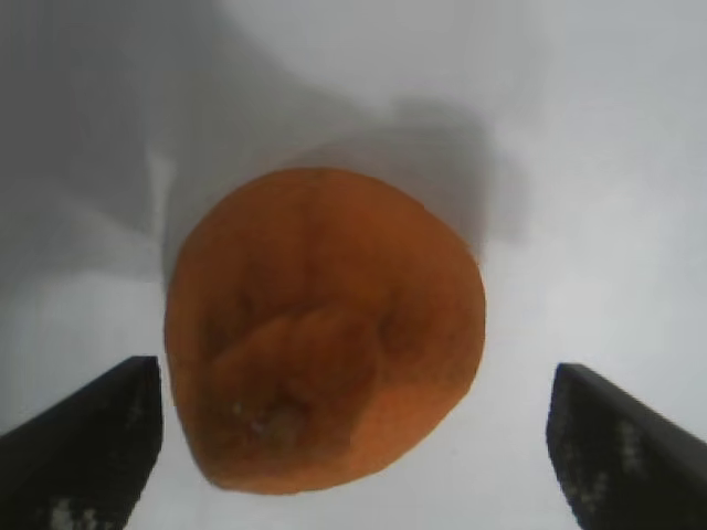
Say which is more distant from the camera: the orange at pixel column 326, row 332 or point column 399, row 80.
point column 399, row 80
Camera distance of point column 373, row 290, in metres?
0.120 metres
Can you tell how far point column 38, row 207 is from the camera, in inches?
6.3 inches
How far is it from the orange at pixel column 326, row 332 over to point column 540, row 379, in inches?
3.7 inches
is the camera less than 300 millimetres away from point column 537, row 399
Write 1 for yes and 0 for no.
1
